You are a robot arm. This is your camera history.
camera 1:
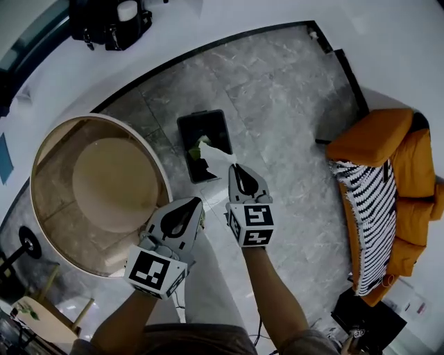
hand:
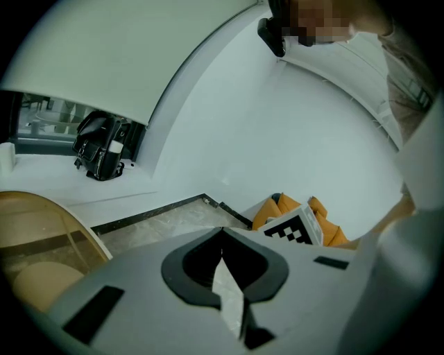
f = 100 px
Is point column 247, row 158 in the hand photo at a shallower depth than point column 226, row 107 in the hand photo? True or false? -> False.
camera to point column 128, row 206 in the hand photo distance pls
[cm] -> 50.4
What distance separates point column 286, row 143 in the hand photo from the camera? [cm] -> 120.8
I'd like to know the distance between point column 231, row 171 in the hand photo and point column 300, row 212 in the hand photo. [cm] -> 134.3
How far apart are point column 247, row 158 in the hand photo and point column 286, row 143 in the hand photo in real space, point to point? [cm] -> 55.6
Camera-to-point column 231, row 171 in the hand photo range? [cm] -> 144.2
